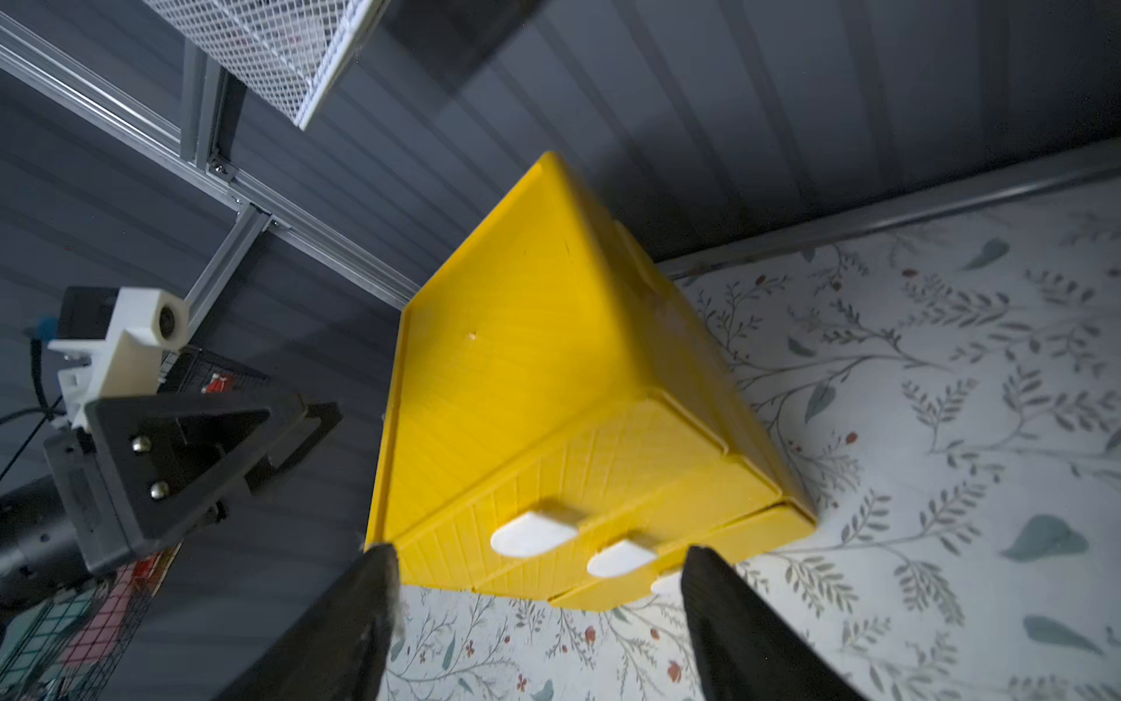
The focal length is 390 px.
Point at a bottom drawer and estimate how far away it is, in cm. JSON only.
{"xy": [776, 527], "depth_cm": 24.4}
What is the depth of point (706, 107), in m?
0.31
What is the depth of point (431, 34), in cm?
32.8
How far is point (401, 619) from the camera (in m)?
0.53
